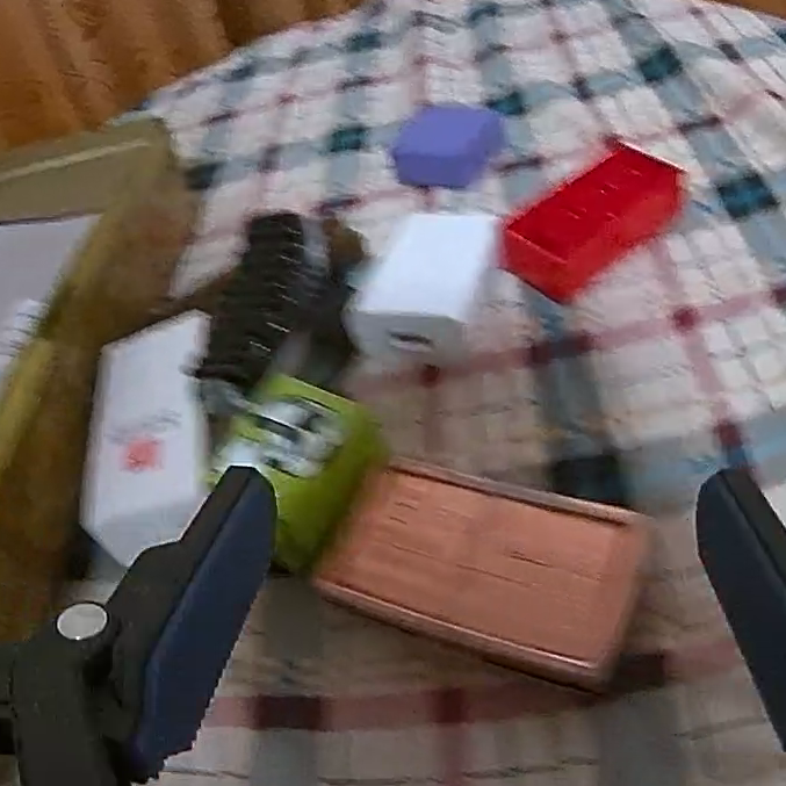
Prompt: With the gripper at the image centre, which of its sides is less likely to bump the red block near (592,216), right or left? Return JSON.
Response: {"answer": "left"}

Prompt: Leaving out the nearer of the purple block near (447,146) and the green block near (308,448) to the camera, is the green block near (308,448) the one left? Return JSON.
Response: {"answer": "no"}

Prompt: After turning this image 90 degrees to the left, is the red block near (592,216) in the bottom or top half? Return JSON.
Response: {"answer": "top"}

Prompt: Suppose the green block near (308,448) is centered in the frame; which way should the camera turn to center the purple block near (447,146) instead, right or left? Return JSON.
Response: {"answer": "right"}

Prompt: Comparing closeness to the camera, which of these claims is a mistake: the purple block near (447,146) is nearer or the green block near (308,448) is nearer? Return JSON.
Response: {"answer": "the purple block is nearer"}

